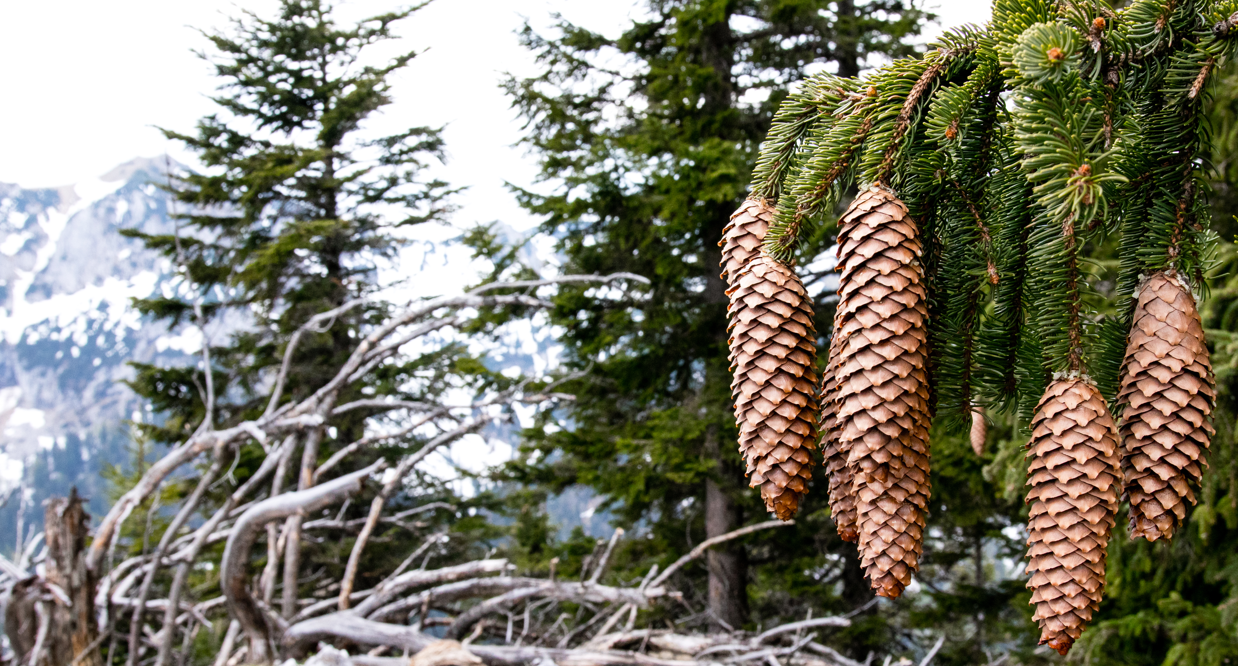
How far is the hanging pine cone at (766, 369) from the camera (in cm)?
80.3
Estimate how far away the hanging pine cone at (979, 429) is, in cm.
121.6
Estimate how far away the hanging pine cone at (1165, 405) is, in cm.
74.5
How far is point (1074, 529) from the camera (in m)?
0.716
